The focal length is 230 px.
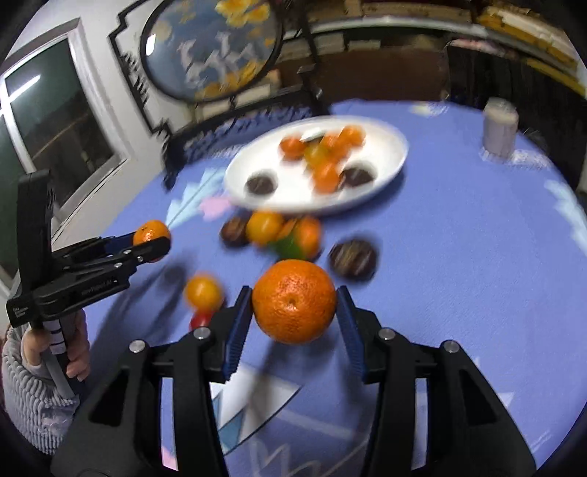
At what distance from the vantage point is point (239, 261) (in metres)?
0.23

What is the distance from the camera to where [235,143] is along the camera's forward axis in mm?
473

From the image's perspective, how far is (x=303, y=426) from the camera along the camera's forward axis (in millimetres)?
110

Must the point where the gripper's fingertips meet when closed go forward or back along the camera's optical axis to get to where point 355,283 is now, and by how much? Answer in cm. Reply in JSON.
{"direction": "forward", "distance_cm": 5.1}

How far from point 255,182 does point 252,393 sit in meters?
0.23

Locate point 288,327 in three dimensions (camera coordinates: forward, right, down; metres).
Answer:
(0.099, -0.003, 0.044)

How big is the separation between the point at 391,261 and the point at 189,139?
0.47 meters

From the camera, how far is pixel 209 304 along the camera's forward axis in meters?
0.17

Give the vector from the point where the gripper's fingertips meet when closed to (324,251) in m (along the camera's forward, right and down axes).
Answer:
(0.083, 0.028, -0.019)

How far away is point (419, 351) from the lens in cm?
6.7

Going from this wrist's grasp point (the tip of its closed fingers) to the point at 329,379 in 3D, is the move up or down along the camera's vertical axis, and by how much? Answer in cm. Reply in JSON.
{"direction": "down", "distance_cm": 6.6}

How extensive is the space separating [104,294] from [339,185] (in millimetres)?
246

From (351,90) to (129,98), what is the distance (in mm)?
1253

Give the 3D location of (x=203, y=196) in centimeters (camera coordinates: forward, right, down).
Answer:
(35.2, -15.1, -6.0)

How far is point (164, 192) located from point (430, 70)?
3.721 ft

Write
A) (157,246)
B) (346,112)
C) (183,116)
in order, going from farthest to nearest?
(183,116) > (346,112) > (157,246)

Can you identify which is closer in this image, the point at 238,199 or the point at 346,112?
the point at 238,199

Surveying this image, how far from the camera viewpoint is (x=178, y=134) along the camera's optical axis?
422mm

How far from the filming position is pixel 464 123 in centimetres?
33.4

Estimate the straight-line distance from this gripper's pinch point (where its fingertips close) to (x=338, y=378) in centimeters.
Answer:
7.1

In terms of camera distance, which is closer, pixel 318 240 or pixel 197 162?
pixel 318 240

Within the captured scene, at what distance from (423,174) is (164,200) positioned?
45.8 cm

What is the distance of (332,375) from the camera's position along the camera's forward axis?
13.3 cm

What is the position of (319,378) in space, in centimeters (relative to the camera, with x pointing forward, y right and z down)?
(13.4, 1.8, 10.2)

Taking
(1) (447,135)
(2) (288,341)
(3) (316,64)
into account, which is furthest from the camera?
(3) (316,64)

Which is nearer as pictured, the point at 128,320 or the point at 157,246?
the point at 157,246

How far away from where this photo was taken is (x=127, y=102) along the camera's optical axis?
2.889ft
